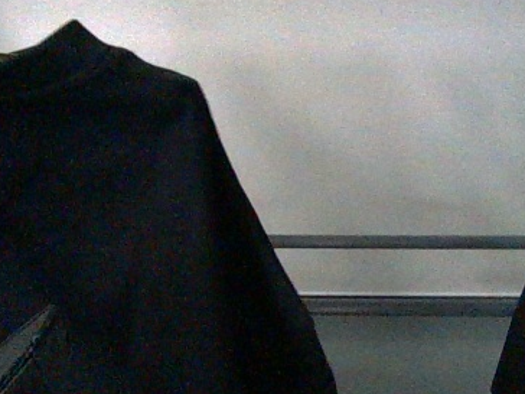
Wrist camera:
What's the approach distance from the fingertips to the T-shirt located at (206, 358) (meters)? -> 0.10 meters in the pointing direction.
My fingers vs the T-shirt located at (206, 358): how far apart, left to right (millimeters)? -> Just about 24 millimeters to the left.
